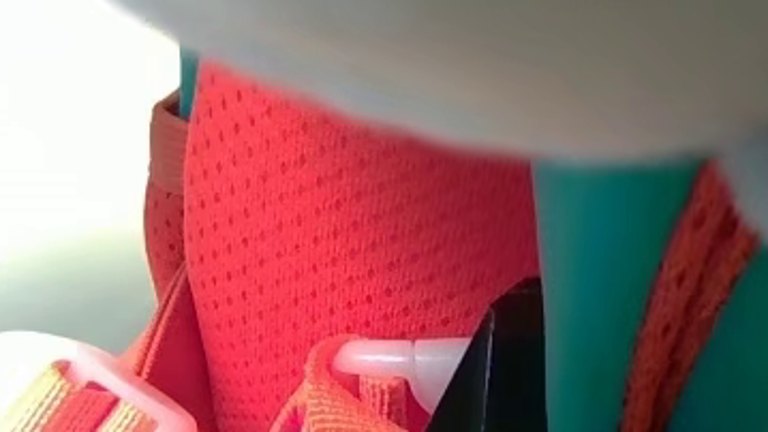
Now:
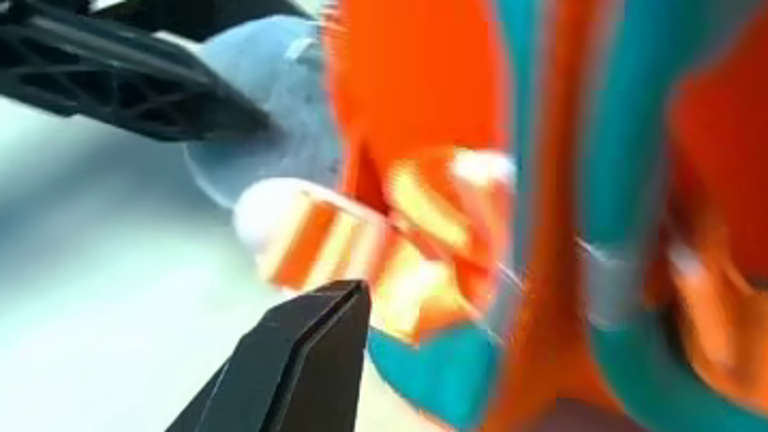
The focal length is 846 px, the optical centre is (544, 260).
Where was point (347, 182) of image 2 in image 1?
[136, 356]
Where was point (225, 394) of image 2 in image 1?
on the gripper
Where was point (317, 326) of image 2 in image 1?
on the gripper
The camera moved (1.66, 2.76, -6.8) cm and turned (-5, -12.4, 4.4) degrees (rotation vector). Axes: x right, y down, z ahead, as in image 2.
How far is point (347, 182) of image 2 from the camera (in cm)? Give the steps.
Match in image 1: (136, 356)
Lens distortion: small
Without the rotation = (136, 356) rotated by (5, 12.4, -4.4) degrees = (350, 299)
Shift in y = 299 - 182 = 117 px
Pixels from centre = 299 - 260 = 39 px
Depth = (focal length × move down - pixels from centre × move ahead) / shift = (846 × 2.76 - 39 × (-6.8)) / 117 = (2334.96 - (-265.2)) / 117 = 2600.16 / 117 = 22.2 cm
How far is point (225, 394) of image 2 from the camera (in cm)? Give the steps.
Match in image 1: it moves with the camera, so can't triangulate
Depth by eye ≈ 9.1 cm
